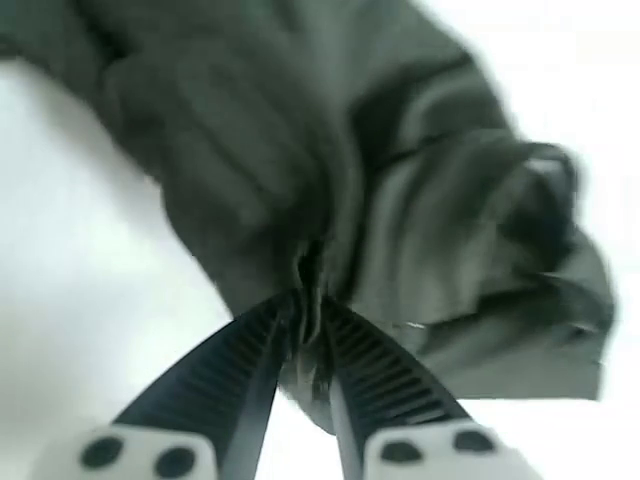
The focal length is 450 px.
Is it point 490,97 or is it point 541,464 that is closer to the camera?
point 490,97

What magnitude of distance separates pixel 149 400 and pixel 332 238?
0.241 ft

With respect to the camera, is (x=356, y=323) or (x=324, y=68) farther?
(x=324, y=68)

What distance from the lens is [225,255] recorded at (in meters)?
0.150

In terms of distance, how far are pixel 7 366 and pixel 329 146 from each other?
0.145 metres

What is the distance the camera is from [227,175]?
0.146m

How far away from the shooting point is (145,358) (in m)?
0.173

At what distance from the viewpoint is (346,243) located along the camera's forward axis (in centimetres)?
14.6

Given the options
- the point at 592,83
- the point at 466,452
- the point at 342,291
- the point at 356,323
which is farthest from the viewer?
the point at 592,83

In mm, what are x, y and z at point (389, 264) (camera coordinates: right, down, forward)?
(19, 8, 148)

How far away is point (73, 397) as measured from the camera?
172 mm

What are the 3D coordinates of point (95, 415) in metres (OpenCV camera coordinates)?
(-0.090, 0.067, 0.174)

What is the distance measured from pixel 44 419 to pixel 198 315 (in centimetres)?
7.1

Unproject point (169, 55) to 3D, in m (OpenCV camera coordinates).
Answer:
(-0.052, -0.059, 0.145)

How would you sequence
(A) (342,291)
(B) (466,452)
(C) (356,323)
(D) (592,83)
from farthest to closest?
1. (D) (592,83)
2. (A) (342,291)
3. (C) (356,323)
4. (B) (466,452)

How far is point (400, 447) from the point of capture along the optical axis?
0.076 m

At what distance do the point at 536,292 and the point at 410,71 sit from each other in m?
0.094

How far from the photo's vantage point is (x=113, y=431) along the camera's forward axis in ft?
0.248

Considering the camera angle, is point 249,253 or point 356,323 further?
point 249,253

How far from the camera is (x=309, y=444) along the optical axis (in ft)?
0.608

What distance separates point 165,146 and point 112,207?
0.121 feet

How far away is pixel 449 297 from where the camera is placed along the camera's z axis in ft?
0.509

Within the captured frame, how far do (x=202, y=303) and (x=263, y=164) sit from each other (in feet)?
0.202
